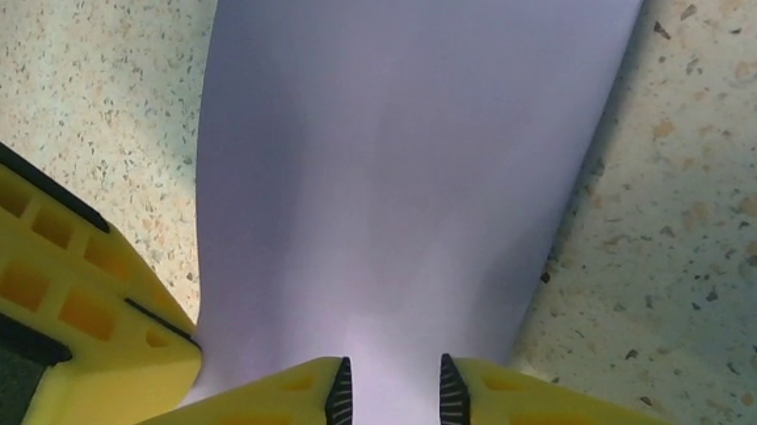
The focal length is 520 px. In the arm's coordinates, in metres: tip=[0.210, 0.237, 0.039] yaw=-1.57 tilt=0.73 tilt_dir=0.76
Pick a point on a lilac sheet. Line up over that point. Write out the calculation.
Lilac sheet: pixel (423, 28)
Where the gripper would land: (468, 344)
Error right in the picture ≈ -0.009 m
Error up in the picture ≈ 0.077 m
Picture right, in the arm's axes = (cos(yaw), sin(yaw)) = (cos(-1.57), sin(-1.57)) = (0.001, -1.000)
Picture up, in the arm's axes = (-sin(yaw), cos(yaw)) = (1.000, 0.001)
Move = error right × picture right + error up × picture up = -0.009 × (0.001, -1.000) + 0.077 × (1.000, 0.001) = (0.077, 0.009) m
Target = tip + move = (0.210, 0.237) + (0.077, 0.009) = (0.287, 0.246) m
Length of the move = √(0.077² + 0.009²) = 0.078 m
Lined up already (within 0.02 m)? 0.078 ≥ 0.02, so no
